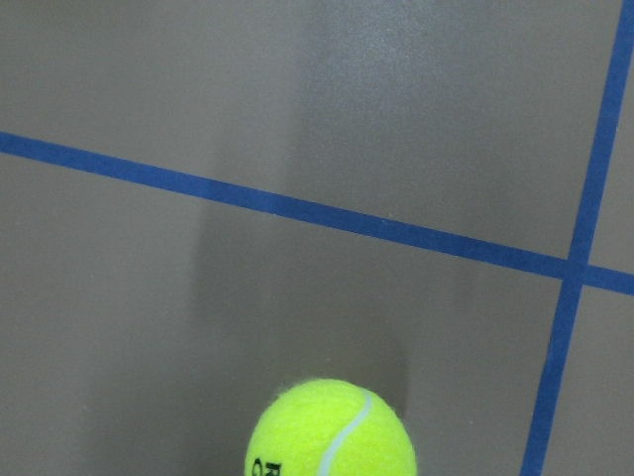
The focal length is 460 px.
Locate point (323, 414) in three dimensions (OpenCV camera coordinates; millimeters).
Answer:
(2, 67, 173)

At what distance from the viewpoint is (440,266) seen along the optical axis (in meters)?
0.23

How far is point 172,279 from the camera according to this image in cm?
22.7

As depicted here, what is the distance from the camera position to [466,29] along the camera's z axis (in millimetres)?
228

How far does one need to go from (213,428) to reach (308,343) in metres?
0.06

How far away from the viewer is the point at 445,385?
0.23 metres

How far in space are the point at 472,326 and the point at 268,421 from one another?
0.358 ft

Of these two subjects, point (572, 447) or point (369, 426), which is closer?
point (369, 426)

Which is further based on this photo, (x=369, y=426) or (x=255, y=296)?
(x=255, y=296)

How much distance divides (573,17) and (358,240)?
155 mm

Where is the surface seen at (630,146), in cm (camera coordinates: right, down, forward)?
(15.6, -4.5, 22.7)

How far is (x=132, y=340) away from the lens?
0.23 m

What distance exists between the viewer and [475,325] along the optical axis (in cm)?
22.6

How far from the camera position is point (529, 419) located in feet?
0.74

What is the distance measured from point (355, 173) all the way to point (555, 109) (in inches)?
4.12

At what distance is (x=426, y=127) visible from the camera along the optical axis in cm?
22.7

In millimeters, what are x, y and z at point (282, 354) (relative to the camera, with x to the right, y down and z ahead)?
(-17, 58, 226)

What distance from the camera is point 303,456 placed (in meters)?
0.16

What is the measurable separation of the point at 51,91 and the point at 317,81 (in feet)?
0.44

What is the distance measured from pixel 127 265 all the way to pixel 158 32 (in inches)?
4.64
